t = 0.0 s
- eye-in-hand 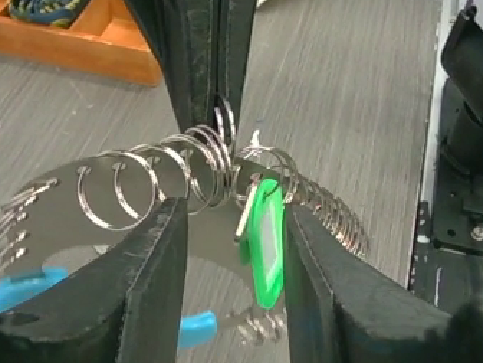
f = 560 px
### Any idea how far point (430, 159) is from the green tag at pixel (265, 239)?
15.0 inches.

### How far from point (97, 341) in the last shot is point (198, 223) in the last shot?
4.0 inches.

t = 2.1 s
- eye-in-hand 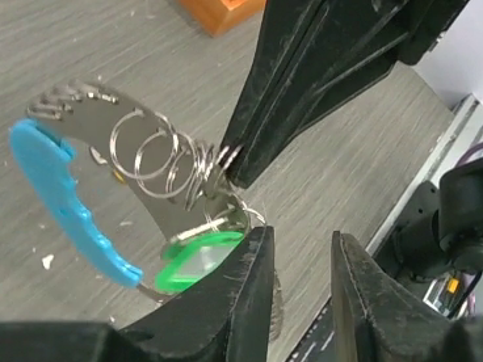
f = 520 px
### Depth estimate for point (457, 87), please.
29.0 inches.

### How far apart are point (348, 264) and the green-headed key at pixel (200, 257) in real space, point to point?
2.9 inches.

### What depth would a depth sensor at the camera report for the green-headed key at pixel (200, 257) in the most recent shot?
6.8 inches.

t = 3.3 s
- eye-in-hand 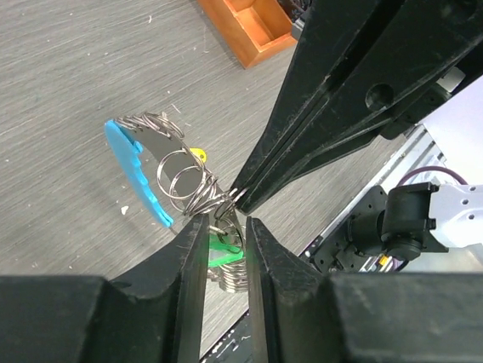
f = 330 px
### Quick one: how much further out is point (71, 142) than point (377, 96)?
10.3 inches.

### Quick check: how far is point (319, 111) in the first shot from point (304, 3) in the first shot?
6.9 inches.

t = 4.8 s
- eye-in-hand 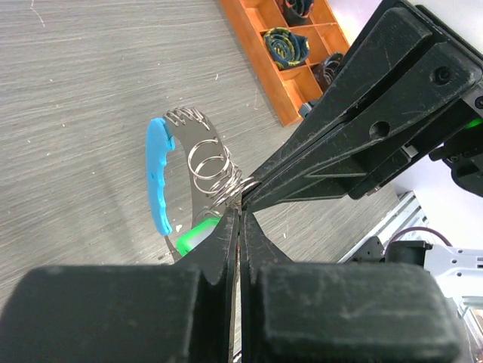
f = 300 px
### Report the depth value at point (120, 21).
17.8 inches.

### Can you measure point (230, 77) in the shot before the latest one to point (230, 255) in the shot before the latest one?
15.4 inches.

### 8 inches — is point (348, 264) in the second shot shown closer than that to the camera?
Yes.

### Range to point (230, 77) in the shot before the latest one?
19.8 inches.

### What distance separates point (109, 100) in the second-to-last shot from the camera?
16.1 inches.

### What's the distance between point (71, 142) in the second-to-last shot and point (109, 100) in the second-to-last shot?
2.8 inches.

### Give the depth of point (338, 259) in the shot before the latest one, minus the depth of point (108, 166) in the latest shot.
4.1 inches.

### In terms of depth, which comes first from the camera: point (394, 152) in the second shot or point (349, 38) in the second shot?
Point (349, 38) in the second shot.

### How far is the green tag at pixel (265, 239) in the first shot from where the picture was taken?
6.5 inches.

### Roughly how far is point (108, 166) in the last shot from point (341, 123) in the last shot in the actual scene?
12.8 inches.

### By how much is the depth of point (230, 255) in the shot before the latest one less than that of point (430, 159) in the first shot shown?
13.6 inches.

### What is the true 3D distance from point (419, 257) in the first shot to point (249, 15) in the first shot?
13.6 inches.

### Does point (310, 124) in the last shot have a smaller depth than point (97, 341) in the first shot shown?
No.

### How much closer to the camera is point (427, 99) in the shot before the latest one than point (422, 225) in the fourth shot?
23.1 inches.

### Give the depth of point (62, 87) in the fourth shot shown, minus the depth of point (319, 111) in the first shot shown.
-6.4 inches.

